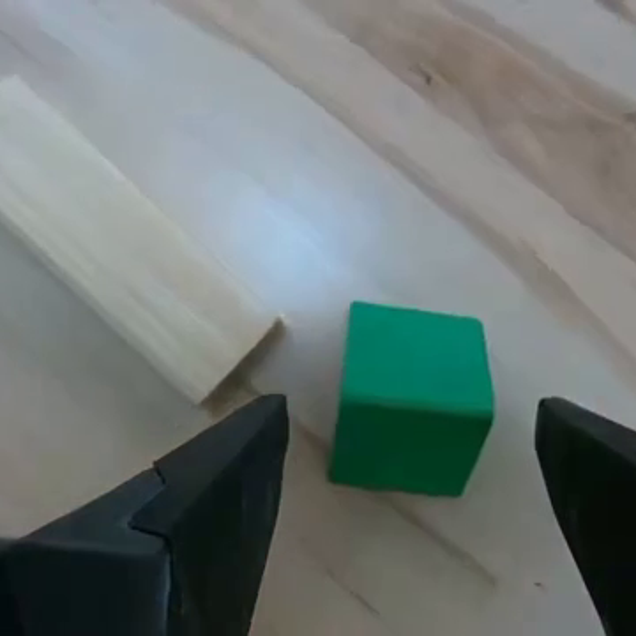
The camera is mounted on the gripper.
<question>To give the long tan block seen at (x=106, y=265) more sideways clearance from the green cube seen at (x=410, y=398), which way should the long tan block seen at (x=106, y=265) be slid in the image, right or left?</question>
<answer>left</answer>
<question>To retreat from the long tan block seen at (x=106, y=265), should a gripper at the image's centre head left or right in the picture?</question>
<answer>right</answer>
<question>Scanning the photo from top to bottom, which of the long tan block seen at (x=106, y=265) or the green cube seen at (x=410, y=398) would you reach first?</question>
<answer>the long tan block</answer>
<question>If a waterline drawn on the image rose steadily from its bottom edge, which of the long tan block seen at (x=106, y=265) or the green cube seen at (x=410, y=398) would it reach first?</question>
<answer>the green cube</answer>
